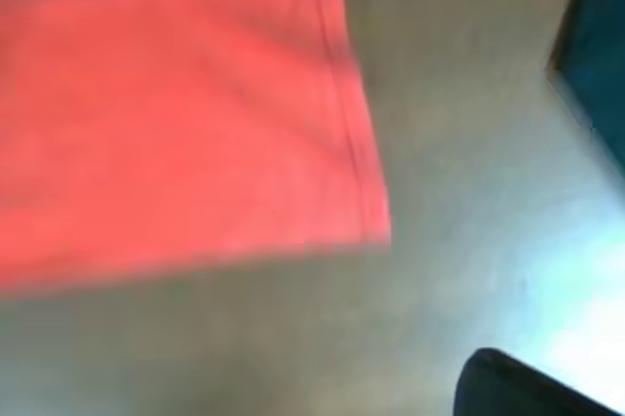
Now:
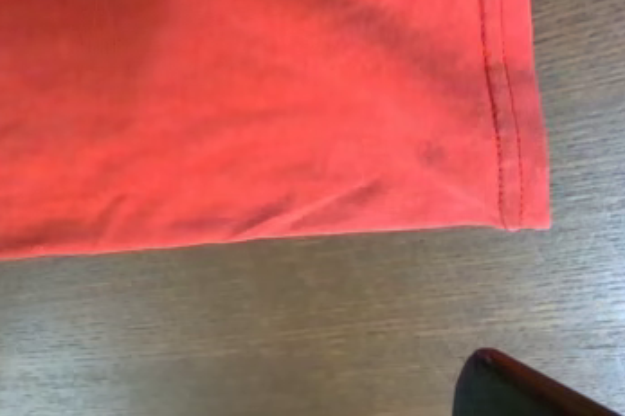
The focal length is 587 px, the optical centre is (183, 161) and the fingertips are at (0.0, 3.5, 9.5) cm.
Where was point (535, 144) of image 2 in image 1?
[378, 184]
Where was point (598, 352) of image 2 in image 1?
[434, 322]
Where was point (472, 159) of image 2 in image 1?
[344, 195]
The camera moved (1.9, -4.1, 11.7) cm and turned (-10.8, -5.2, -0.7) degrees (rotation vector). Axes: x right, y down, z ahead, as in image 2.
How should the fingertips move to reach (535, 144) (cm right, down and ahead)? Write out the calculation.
In image 1: (378, 184)
Lens distortion: small
Corrected for the turn = (378, 184) rotated by (10.8, 5.2, 0.7) degrees = (442, 74)
Shift in x = 442 - 535 = -93 px
Pixels from centre = 442 - 183 = 259 px
Depth = (focal length × move right - pixels from centre × move ahead) / shift = (587 × 1.9 - 259 × 11.7) / (-93) = (1115.3 - 3030.3) / (-93) = -1915 / (-93) = 20.6 cm
Right of the camera = (x - centre x) × depth / focal length = (535 - 183) × 20.6 / 587 = 12.4 cm
Down from the camera = (y - centre y) × depth / focal length = (144 - 161) × 20.6 / 587 = -0.6 cm
From the fingertips = (right, down, depth) - fingertips = (12.4, -0.6, 20.6) - (0.0, 3.5, 9.5) = (12.4, -4.1, 11.1) cm
If I closed now, would that point be between the fingertips? no
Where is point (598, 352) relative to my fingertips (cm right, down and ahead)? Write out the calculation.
In image 1: (434, 322)
Lens distortion: small
Corrected for the turn = (434, 322) rotated by (10.8, 5.2, 0.7) degrees = (488, 215)
Shift in y = 215 - 352 = -137 px
Pixels from centre = 215 - 161 = 54 px
Depth = (focal length × move down - pixels from centre × move ahead) / shift = (587 × (-4.1) - 54 × 11.7) / (-137) = (-2406.7 - 631.8) / (-137) = -3038.5 / (-137) = 22.2 cm
Right of the camera ≈ 15.9 cm
Down from the camera ≈ 7.3 cm
From the fingertips = (right, down, depth) - fingertips = (15.9, 7.3, 22.2) - (0.0, 3.5, 9.5) = (15.9, 3.8, 12.7) cm
If I closed now, would that point be between the fingertips? no
